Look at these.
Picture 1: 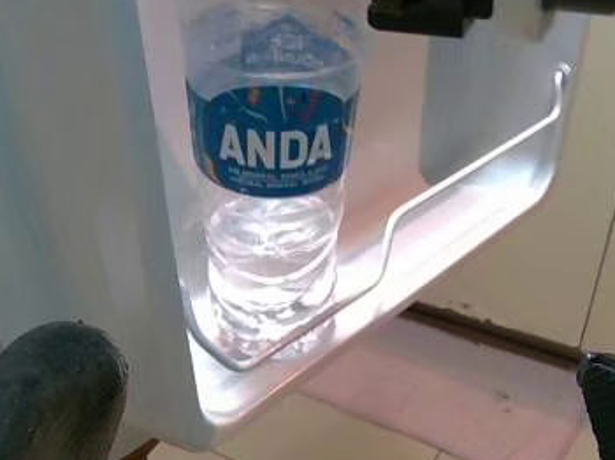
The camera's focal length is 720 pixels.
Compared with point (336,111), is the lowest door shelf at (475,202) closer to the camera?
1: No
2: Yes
1: No
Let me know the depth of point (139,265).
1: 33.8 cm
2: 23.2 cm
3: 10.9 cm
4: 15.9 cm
2: 23.2 cm
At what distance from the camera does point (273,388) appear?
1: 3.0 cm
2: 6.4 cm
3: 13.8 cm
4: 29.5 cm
4: 29.5 cm
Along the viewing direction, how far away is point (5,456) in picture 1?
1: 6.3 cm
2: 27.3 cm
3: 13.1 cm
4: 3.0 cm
1: 6.3 cm
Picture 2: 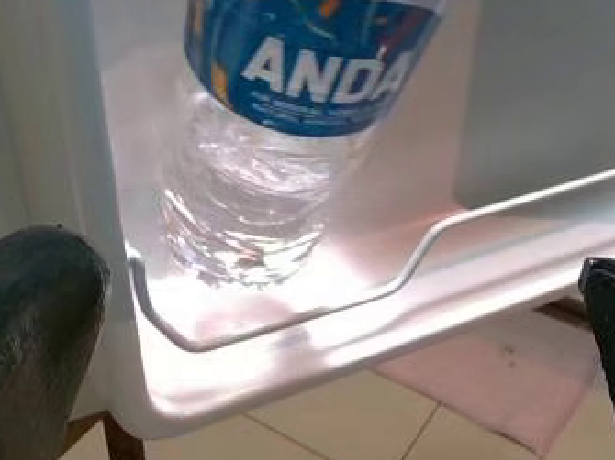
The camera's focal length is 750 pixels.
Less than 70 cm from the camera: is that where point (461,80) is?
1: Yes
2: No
1: Yes
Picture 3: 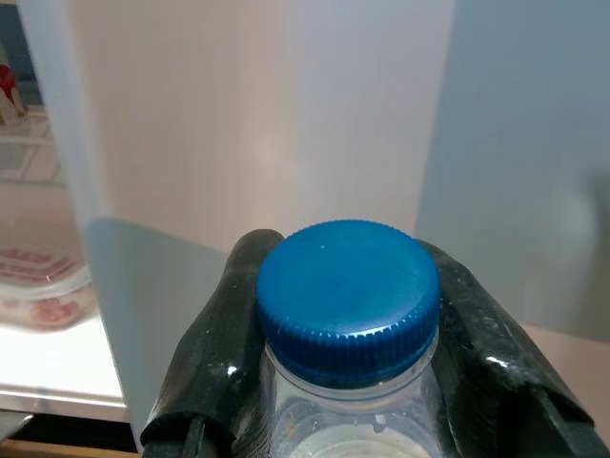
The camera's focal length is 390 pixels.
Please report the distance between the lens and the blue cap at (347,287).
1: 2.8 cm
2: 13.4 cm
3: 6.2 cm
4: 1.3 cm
3: 6.2 cm
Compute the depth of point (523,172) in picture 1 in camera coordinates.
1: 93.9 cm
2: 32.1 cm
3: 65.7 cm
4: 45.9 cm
4: 45.9 cm
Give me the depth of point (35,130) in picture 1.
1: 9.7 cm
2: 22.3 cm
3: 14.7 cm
2: 22.3 cm
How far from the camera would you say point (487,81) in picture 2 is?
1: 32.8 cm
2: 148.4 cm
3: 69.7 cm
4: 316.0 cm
1: 32.8 cm
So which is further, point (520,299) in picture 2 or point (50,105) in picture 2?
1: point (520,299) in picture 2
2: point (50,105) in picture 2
1: point (520,299) in picture 2
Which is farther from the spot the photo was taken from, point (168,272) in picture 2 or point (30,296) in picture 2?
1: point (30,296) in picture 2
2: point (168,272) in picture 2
2: point (168,272) in picture 2
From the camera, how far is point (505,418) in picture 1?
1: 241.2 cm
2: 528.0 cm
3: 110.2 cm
3: 110.2 cm
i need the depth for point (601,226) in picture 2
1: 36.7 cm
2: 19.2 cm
1: 36.7 cm
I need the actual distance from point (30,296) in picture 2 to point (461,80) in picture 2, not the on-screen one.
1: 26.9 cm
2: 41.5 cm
1: 26.9 cm
